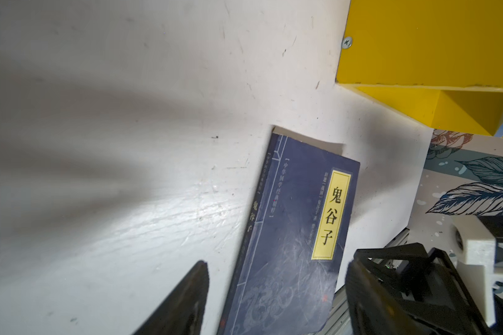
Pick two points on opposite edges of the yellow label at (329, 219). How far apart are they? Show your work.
Physical size ≈ 9.2 cm
Opposite edges: (321, 259), (340, 171)
Apparent size = √((340 − 321)² + (259 − 171)²) = 90 px
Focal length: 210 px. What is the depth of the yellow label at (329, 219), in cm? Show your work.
Distance from the camera = focal length × physical size / apparent size = 210 × 9.2 / 90 = 21.5 cm
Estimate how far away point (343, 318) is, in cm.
41.2
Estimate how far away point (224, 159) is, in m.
0.141
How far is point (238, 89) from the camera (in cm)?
13.6
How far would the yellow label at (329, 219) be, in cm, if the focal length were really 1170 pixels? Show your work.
Distance from the camera = focal length × physical size / apparent size = 1170 × 9.2 / 90 = 119.6 cm
